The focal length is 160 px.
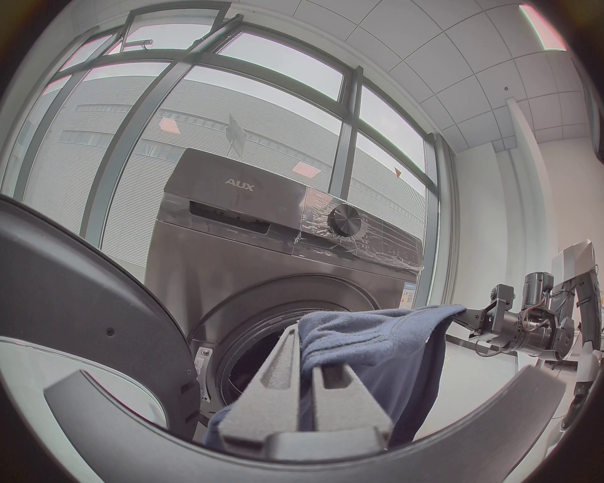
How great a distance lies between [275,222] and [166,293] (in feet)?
0.64

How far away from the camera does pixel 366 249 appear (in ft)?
0.98

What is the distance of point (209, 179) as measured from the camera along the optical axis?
208 millimetres

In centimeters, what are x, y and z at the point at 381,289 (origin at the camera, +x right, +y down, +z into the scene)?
(17.4, 10.8, 32.9)

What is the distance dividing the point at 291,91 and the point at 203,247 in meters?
1.52

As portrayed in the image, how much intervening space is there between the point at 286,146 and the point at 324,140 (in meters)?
0.36

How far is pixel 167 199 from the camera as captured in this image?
187 mm

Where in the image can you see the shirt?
(377, 343)

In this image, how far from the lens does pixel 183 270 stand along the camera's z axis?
200mm

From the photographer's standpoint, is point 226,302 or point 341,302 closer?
point 226,302

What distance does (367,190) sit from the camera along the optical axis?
1.35m

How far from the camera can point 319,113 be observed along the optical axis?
120.2 centimetres

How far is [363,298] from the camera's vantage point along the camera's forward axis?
32.0 centimetres

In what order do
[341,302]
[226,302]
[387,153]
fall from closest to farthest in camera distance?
[226,302], [341,302], [387,153]

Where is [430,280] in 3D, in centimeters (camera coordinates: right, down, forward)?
(151.9, 47.4, 159.1)

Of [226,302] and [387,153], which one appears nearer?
[226,302]

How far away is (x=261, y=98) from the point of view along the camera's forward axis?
1002 mm

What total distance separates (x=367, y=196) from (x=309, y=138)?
69.1 cm
